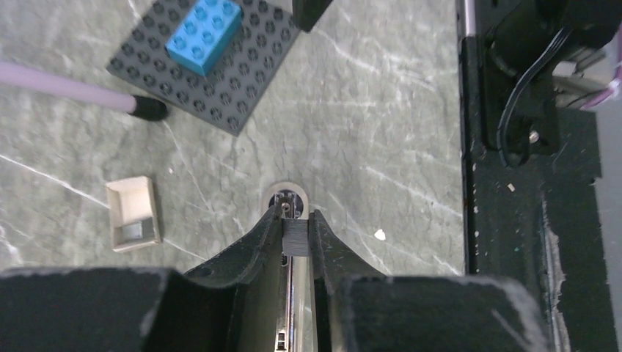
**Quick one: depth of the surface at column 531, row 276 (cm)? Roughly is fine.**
27 cm

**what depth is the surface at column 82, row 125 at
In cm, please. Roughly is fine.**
26 cm

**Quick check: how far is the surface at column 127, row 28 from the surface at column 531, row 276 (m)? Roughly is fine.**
0.42 m

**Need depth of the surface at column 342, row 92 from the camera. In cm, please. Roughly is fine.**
29 cm

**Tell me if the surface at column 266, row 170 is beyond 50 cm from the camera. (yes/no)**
no

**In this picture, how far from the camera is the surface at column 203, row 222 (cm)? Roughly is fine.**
26 cm

